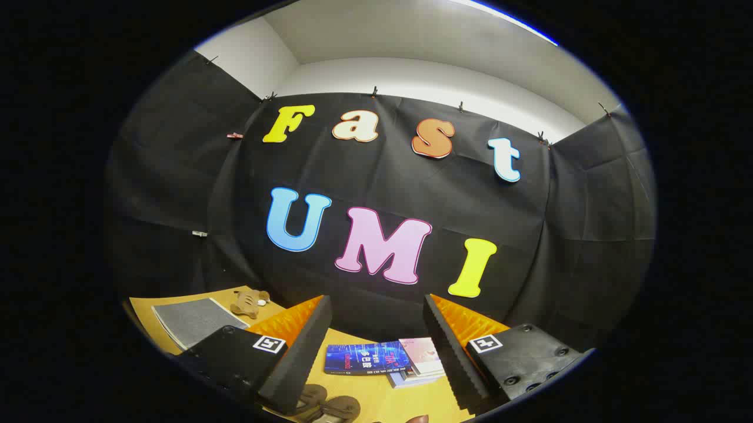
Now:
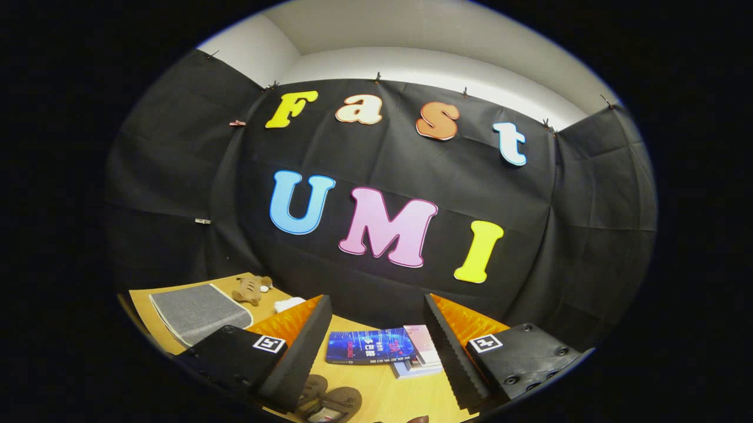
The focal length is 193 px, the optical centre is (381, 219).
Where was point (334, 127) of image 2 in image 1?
[331, 144]
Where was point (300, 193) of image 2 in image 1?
[297, 211]
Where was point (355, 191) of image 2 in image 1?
[351, 211]
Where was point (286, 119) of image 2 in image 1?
[283, 134]
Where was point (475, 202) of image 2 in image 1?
[469, 220]
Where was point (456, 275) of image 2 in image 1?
[450, 290]
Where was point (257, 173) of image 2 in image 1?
[254, 188]
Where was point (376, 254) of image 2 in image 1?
[372, 271]
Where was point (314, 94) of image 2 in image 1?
[311, 108]
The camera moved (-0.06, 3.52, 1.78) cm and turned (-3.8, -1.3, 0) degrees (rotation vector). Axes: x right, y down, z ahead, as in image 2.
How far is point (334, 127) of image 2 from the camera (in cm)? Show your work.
Match in image 1: (331, 144)
Lens distortion: too large to triangulate
Estimated depth ≈ 84.1 cm
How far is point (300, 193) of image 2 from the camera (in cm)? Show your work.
Match in image 1: (297, 211)
Lens distortion: small
Corrected for the turn = (297, 211) rotated by (3.8, 1.3, 0) degrees = (302, 198)
Disparity in y = 198 − 193 = 5 px, too small to triangulate
Estimated depth ≈ 85.3 cm
